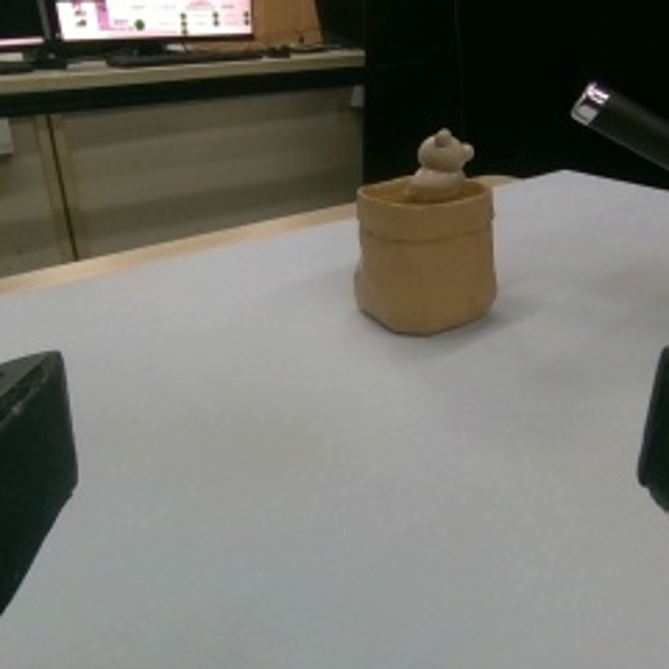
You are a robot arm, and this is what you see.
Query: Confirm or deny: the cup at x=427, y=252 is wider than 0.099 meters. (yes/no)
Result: No.
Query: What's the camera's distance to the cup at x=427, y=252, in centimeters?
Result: 32.1 centimeters.
